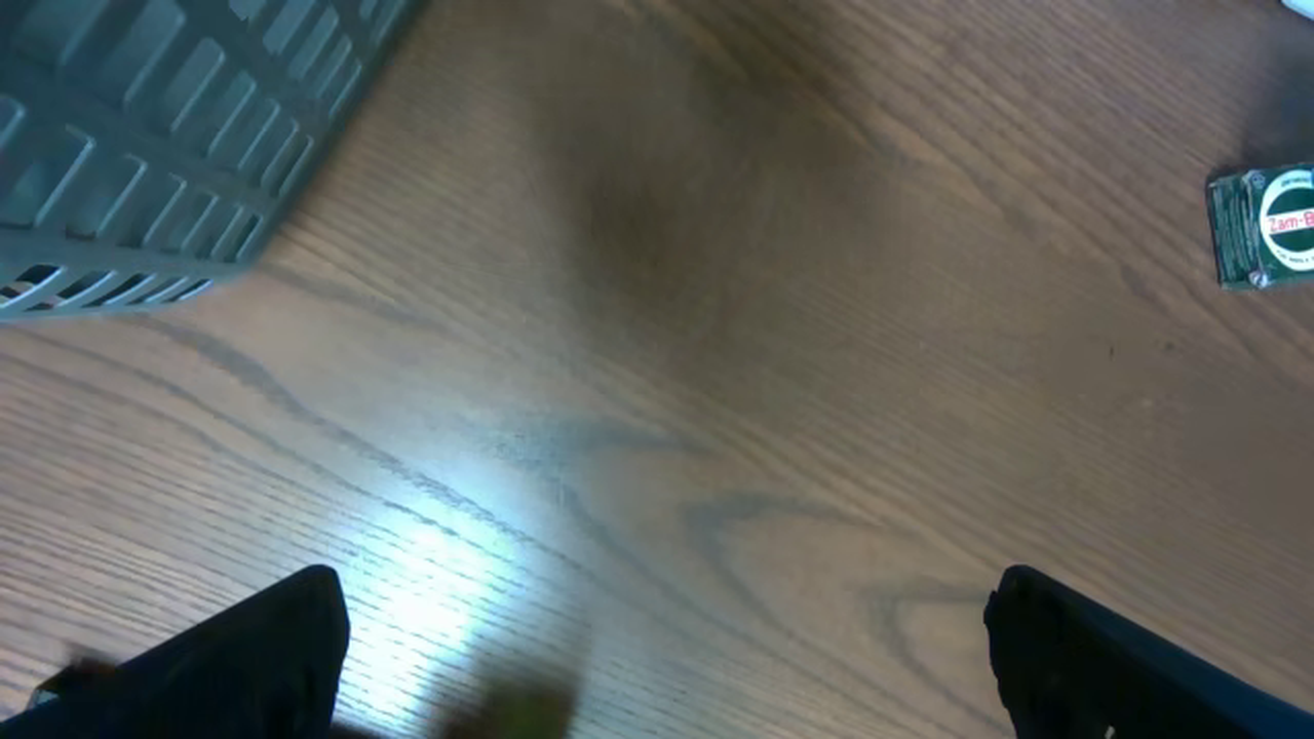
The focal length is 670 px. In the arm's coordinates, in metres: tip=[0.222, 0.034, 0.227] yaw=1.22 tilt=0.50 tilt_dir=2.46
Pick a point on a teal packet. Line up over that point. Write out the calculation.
Teal packet: at (1261, 198)
Spot straight below the gripper: (575, 442)
Offset right in the image: about 0.369 m
Offset up in the image: about 0.136 m
Image right, in the arm's axes = (cos(yaw), sin(yaw)) = (cos(1.22), sin(1.22)) = (0.344, 0.939)
Image up, in the arm's axes = (-sin(yaw), cos(yaw)) = (-0.939, 0.344)
Move = offset right * image right + offset up * image up = 0.369 * (0.344, 0.939) + 0.136 * (-0.939, 0.344) = (-0.001, 0.393) m
New position = tip + move = (0.222, 0.034) + (-0.001, 0.393) = (0.221, 0.427) m
Distance to move = sqrt((-0.001)^2 + 0.393^2) = 0.393 m
Lined up before moving (within 0.02 m)? 0.393 >= 0.02, so no
